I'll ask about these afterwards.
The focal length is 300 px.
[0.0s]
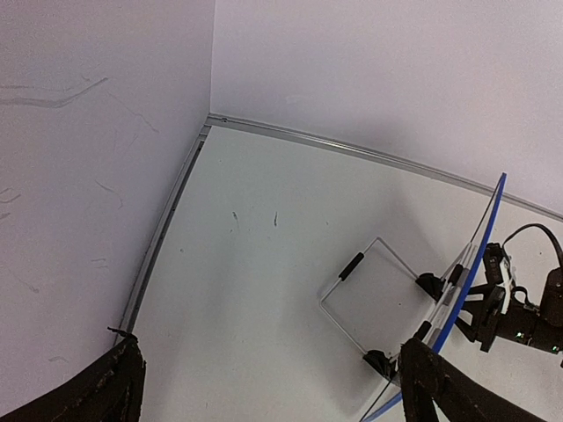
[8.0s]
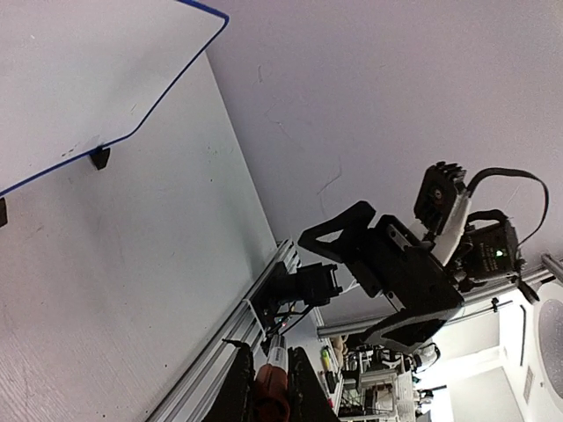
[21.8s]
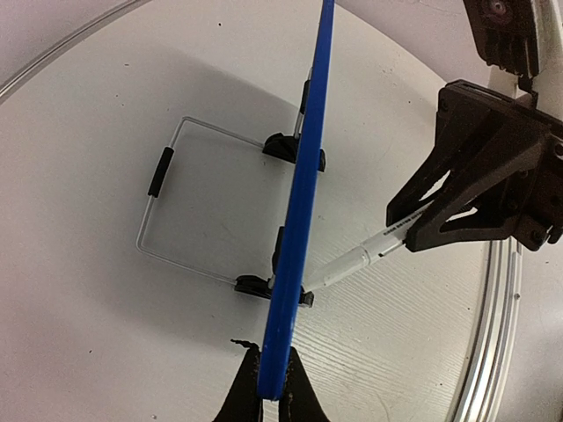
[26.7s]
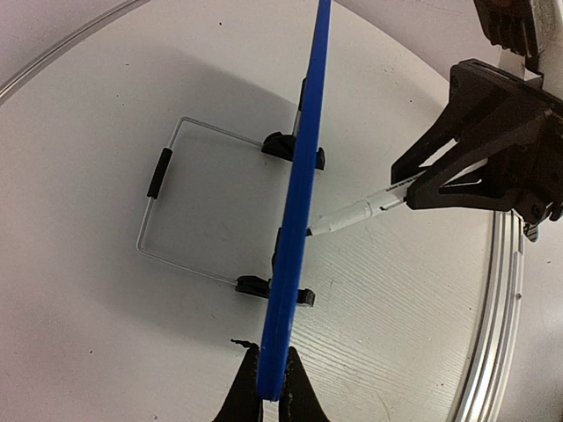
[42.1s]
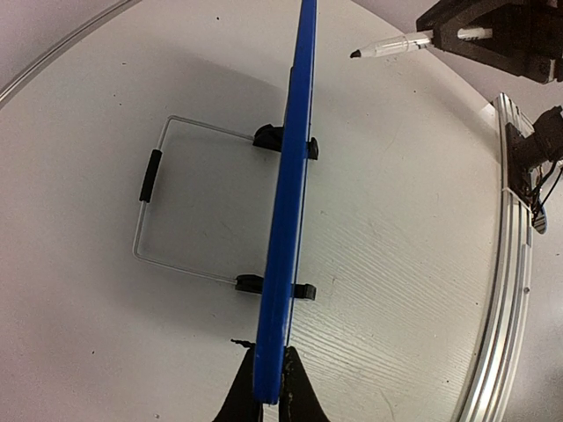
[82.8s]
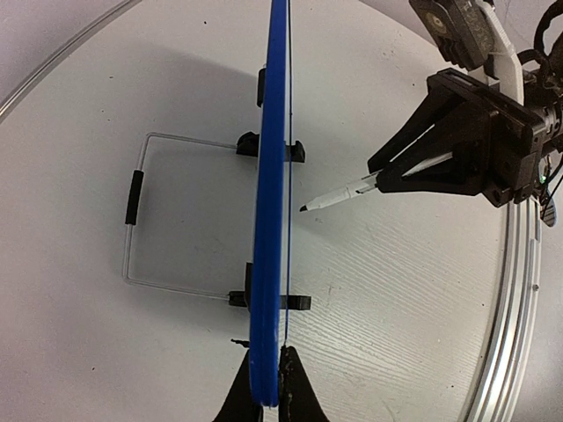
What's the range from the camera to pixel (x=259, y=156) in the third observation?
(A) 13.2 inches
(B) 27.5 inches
A
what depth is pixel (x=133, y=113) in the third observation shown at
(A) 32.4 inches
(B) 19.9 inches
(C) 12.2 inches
C
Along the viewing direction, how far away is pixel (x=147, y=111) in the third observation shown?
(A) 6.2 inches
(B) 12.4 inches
B
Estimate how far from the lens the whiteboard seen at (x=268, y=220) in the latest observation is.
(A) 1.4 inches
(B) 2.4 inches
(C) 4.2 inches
B
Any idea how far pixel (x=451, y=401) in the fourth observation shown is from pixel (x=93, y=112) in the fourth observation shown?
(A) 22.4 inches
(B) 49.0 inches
A
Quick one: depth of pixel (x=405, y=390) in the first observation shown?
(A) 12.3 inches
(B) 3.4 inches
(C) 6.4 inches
B
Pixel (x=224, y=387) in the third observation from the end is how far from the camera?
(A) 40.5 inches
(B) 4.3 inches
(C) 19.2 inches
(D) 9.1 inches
D
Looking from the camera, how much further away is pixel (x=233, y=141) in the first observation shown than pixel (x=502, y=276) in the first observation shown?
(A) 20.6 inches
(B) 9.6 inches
B
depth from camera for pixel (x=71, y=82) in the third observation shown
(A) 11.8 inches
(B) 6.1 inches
A
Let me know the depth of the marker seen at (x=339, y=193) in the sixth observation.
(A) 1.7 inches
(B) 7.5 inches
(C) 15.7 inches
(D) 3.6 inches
B
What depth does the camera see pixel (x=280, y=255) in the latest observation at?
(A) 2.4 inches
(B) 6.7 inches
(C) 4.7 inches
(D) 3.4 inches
A
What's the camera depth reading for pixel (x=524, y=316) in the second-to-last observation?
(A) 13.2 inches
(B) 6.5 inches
A
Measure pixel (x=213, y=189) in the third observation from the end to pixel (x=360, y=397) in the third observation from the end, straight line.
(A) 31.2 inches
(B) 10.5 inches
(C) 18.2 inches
B
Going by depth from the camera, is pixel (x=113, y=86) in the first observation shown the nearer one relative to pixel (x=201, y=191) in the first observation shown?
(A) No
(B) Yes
B
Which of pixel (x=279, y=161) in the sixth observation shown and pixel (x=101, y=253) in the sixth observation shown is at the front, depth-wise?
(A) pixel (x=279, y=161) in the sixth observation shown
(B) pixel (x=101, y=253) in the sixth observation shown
A
